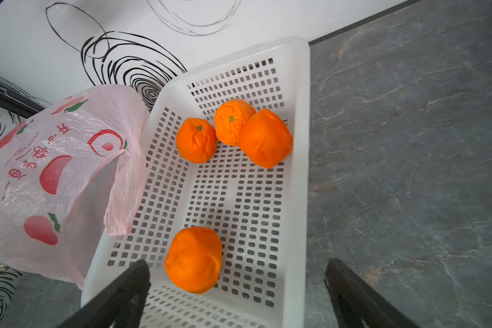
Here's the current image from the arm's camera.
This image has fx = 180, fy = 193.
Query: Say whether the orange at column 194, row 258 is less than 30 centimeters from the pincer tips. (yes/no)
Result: Yes
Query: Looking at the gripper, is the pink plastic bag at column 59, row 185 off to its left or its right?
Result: left
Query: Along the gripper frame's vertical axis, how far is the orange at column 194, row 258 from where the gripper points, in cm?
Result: down: 10.5
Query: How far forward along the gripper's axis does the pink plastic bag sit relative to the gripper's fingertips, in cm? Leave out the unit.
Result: 18.0
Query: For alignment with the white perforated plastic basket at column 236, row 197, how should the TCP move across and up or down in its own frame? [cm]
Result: left: 0.7, then down: 9.5
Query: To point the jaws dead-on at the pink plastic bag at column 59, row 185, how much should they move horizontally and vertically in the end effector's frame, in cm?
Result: left: 28.6, then down: 7.0
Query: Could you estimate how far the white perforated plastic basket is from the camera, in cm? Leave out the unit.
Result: 30.5
